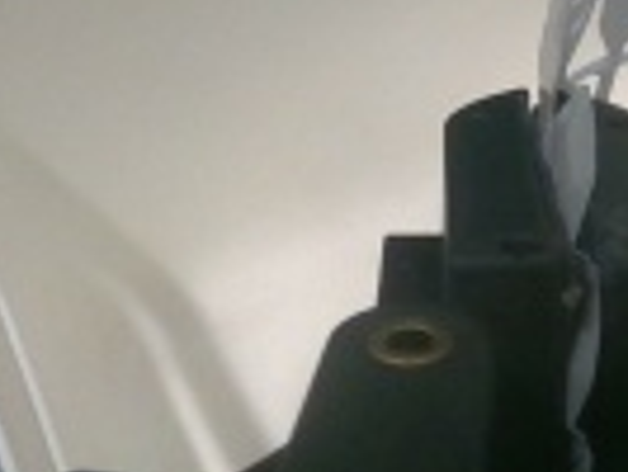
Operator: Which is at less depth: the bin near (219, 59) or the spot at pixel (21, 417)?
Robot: The spot at pixel (21, 417) is closest.
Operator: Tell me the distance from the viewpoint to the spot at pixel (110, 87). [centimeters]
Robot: I'd say 30.0 centimeters.
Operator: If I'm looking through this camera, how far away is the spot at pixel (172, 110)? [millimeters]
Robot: It's about 316 millimeters away.
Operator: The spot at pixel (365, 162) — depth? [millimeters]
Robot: Roughly 368 millimeters from the viewpoint.
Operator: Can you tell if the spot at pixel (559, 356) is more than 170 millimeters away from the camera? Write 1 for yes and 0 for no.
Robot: 0
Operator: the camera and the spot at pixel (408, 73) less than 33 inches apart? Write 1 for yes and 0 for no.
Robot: 1
